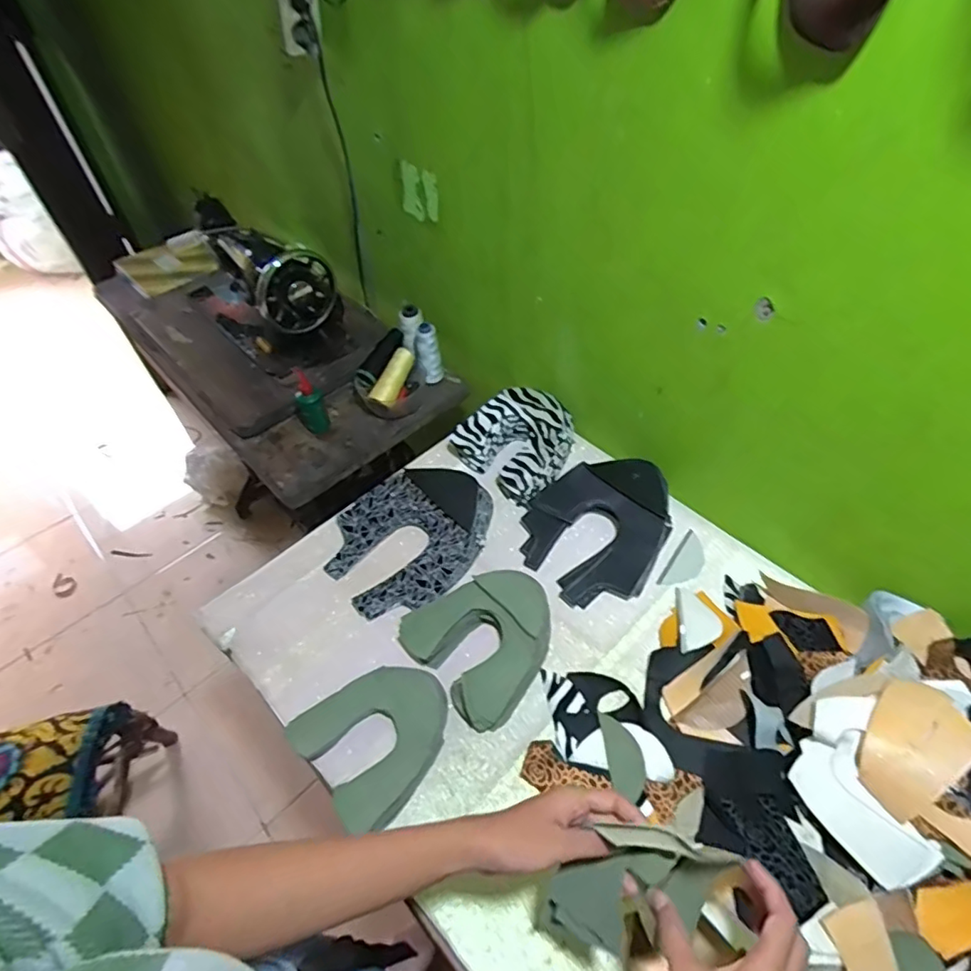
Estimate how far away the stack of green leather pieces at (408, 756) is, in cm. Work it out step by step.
Edges: (307, 761), (436, 677)
Actual size ≈ 17.7 cm
Size in the image = √((436 − 307)² + (761 − 677)²) = 154 px
Focal length ≈ 570 px
Distance = focal length × actual size / size in the image = 570 × 17.7 / 154 = 65.5 cm
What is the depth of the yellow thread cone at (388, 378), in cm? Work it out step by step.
Edges: (411, 352), (378, 404)
Actual size ≈ 10.9 cm
Size in the image = √((411 − 378)² + (404 − 352)²) = 62 px
Distance = focal length × actual size / size in the image = 570 × 10.9 / 62 = 100.2 cm
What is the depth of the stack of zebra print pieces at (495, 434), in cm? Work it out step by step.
Edges: (475, 473), (552, 395)
Actual size ≈ 17.4 cm
Size in the image = √((552 − 475)² + (473 − 395)²) = 110 px
Distance = focal length × actual size / size in the image = 570 × 17.4 / 110 = 90.2 cm
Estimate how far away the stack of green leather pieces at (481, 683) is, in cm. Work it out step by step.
Edges: (405, 615), (500, 727)
Actual size ≈ 18.5 cm
Size in the image = √((500 − 405)² + (727 − 615)²) = 147 px
Distance = focal length × actual size / size in the image = 570 × 18.5 / 147 = 71.7 cm
